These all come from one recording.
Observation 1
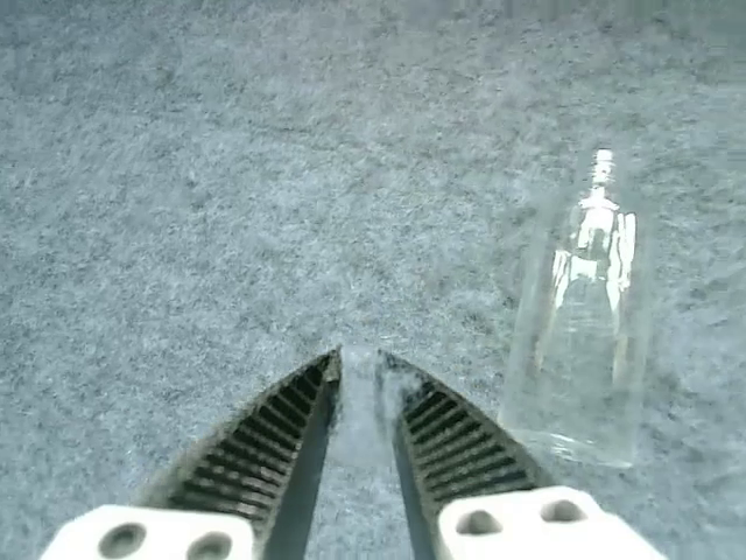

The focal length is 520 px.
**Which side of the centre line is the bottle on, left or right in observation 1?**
Right.

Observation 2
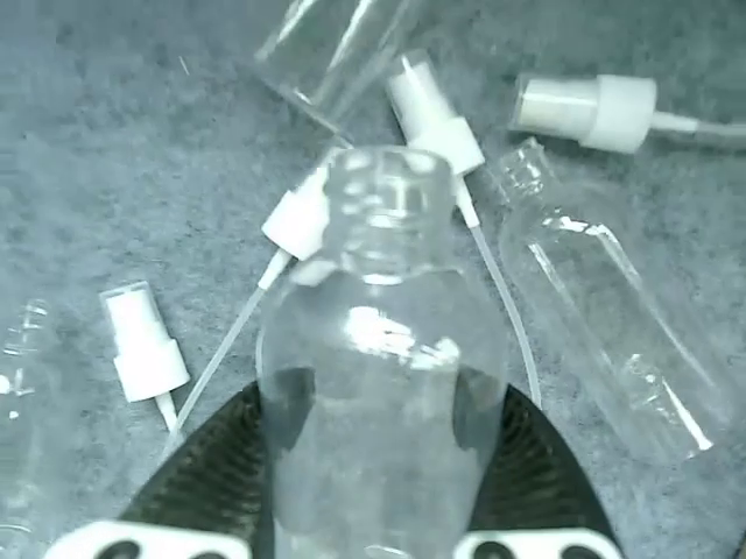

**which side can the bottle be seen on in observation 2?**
Right.

